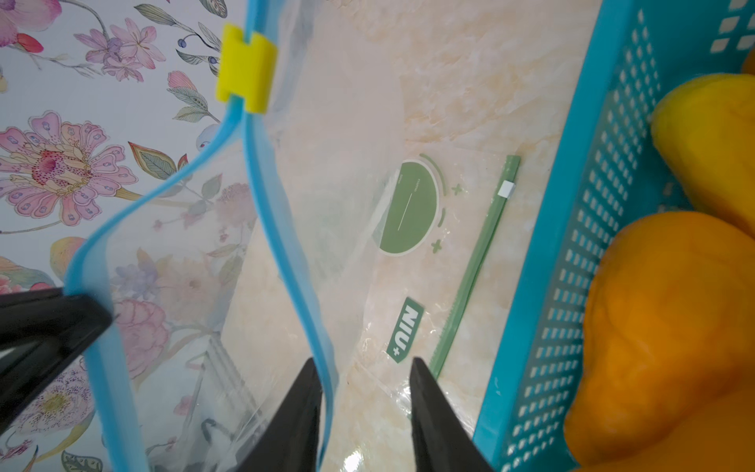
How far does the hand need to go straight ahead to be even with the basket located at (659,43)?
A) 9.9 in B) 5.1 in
B
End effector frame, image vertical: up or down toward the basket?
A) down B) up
B
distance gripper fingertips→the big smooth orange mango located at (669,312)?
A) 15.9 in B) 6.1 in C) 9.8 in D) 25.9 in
B
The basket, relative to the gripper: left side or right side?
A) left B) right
B
